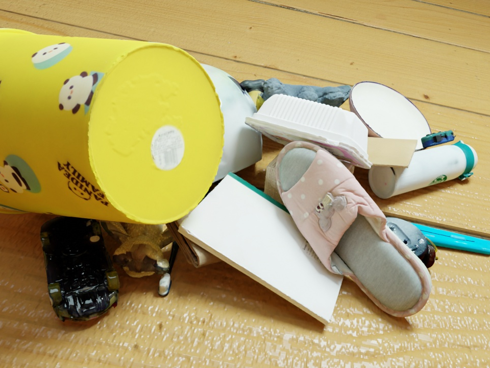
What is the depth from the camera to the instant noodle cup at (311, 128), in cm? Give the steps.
Edges: (245, 118), (368, 154)
True size parallel to the image plane ~ 18.8 cm
Size in pixels = sqrt((368 - 245)**2 + (154 - 118)**2) = 128 px
Focal length ~ 470 px
Depth = focal length * true size / size in pixels = 470 * 18.8 / 128 = 69.0 cm
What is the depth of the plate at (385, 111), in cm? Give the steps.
Edges: (349, 102), (430, 129)
True size parallel to the image plane ~ 17.3 cm
Size in pixels = sqrt((430 - 349)**2 + (129 - 102)**2) = 85 px
Depth = focal length * true size / size in pixels = 470 * 17.3 / 85 = 95.7 cm
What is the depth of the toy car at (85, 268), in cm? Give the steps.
Edges: (79, 218), (79, 320)
True size parallel to the image plane ~ 11.9 cm
Size in pixels = 320 - 218 = 102 px
Depth = focal length * true size / size in pixels = 470 * 11.9 / 102 = 54.8 cm
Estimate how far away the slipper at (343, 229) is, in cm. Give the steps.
Edges: (281, 149), (413, 314)
True size parallel to the image plane ~ 27.1 cm
Size in pixels = sqrt((413 - 281)**2 + (314 - 149)**2) = 211 px
Depth = focal length * true size / size in pixels = 470 * 27.1 / 211 = 60.4 cm
